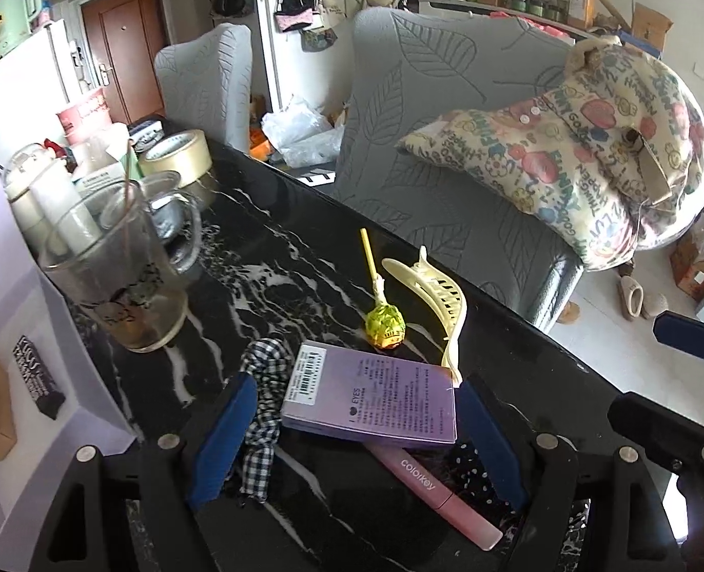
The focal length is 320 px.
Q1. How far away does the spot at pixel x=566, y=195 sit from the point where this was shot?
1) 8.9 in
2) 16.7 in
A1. 1

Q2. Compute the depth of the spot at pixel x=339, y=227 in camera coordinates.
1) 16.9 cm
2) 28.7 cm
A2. 2

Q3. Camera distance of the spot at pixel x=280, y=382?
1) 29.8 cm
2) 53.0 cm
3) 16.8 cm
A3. 3

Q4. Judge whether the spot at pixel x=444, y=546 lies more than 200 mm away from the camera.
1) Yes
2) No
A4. 2

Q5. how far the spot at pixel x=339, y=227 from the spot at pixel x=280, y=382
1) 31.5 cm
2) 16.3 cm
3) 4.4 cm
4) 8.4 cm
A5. 2

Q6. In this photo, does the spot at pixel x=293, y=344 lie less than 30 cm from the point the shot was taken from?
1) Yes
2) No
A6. 1

